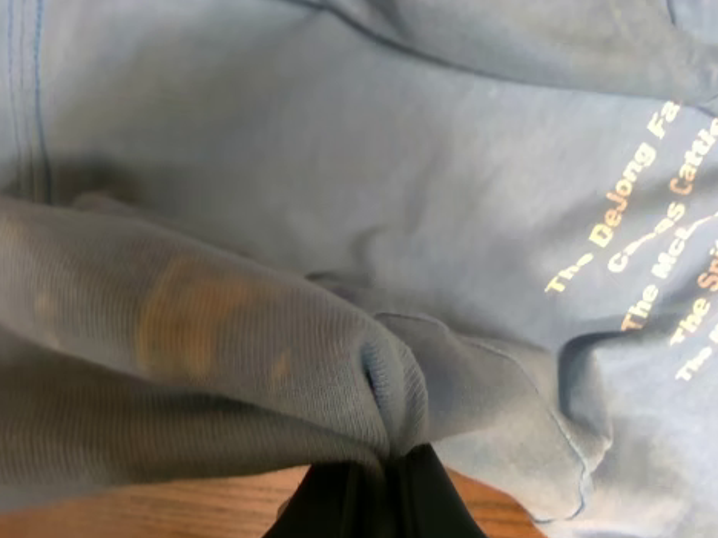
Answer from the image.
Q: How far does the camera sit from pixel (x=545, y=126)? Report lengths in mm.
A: 182 millimetres.
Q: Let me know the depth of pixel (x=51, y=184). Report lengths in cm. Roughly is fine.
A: 17 centimetres.
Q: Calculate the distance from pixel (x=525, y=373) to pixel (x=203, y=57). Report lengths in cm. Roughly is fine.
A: 16 centimetres.
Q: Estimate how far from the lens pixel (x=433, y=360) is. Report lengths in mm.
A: 180 millimetres.
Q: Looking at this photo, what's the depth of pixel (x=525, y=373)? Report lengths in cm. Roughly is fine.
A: 19 centimetres.
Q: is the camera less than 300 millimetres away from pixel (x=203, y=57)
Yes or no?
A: Yes.
